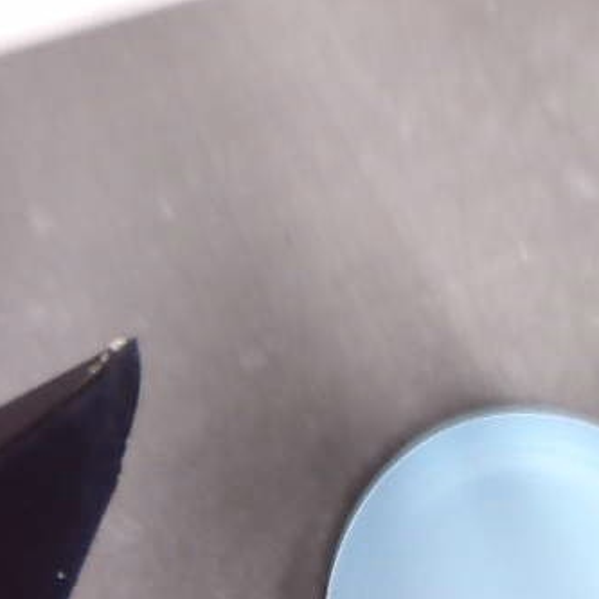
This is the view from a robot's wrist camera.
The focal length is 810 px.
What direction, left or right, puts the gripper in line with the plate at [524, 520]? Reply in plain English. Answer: The plate at [524, 520] is positioned to the gripper's right.
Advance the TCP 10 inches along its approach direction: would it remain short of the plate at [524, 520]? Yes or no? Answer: No.
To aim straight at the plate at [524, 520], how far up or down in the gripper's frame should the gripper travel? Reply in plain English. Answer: In the gripper frame, the vertical correction needed to align with the plate at [524, 520] is 9.0 inches down.
